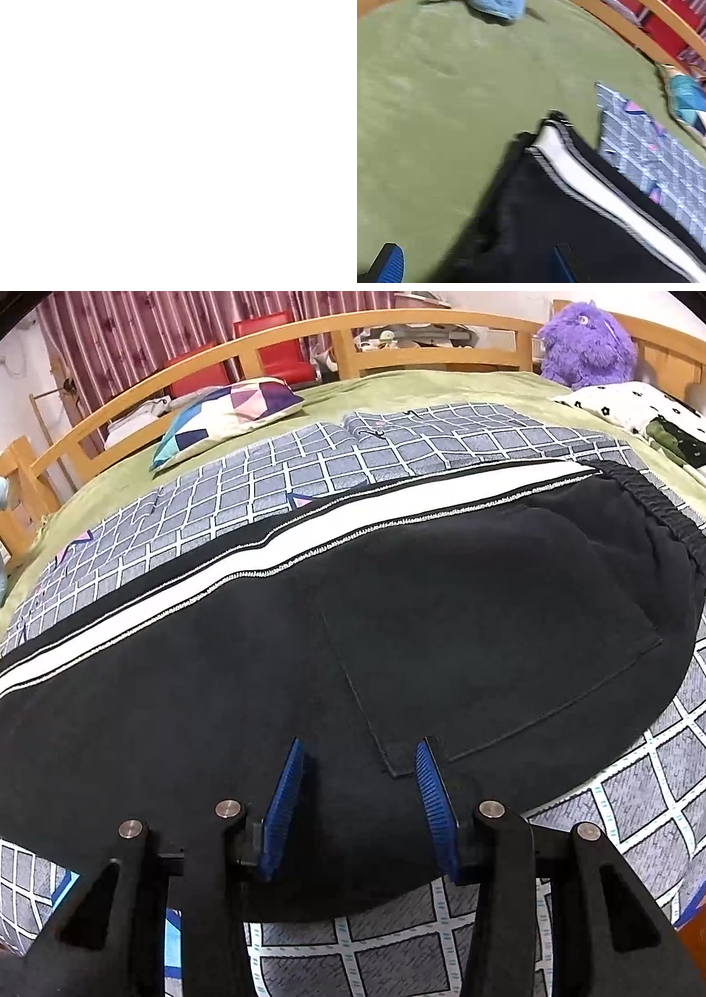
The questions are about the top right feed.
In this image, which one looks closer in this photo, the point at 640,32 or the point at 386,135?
the point at 386,135

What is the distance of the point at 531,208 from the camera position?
8.09 inches

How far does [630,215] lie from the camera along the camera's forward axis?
0.895 ft

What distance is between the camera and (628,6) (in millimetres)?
1875

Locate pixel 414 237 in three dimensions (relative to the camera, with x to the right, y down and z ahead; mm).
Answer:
(-71, 58, 154)

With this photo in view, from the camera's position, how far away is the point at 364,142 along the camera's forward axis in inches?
6.95

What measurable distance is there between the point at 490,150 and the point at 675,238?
24.5 centimetres

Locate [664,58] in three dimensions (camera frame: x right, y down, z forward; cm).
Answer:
(52.9, -33.2, 98.6)

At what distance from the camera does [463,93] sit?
0.286 metres

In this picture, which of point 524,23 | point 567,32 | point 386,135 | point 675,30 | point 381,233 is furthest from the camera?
point 675,30

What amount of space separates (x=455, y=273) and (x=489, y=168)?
0.104 m

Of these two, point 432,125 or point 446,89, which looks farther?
point 446,89

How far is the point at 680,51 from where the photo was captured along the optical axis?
1.954m

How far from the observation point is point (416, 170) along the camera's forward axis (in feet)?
0.620

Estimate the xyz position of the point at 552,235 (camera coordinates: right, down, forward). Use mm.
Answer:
(17, 69, 202)

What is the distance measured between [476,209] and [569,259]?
0.113 meters

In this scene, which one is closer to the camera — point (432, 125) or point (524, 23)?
point (432, 125)

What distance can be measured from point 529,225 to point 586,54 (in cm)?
55.0

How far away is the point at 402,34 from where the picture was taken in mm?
302

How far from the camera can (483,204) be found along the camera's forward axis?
0.204 metres

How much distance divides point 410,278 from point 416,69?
0.703 ft

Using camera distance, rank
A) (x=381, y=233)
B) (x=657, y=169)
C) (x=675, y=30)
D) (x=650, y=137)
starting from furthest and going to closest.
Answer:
(x=675, y=30) → (x=650, y=137) → (x=657, y=169) → (x=381, y=233)

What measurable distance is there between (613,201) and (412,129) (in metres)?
0.199
